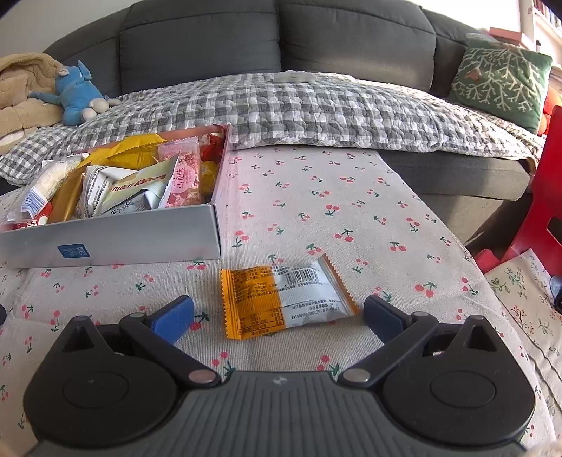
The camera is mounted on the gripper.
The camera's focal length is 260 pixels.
Prompt: Camera-to-orange-and-white packet at (286, 301) range? A rough figure will do. Use a full sentence.
Response: The orange-and-white packet at (286, 301) appears at a camera distance of 14 centimeters.

Prompt: distance camera pixel (257, 212)
A rough figure will do. Use a full sentence.
Response: As far as I can tell, pixel (257, 212) is 23 centimeters from the camera.

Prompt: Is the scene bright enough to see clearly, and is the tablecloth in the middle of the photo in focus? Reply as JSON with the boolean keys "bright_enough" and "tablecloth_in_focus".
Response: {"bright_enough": true, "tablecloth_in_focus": true}

Prompt: Would you say pixel (198, 120) sits under 63 centimeters away from the camera?
Response: Yep

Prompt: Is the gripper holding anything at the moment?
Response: No, the gripper's fingers are open and it isn't holding anything.

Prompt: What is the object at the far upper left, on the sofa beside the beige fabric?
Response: It is a blue plush toy.

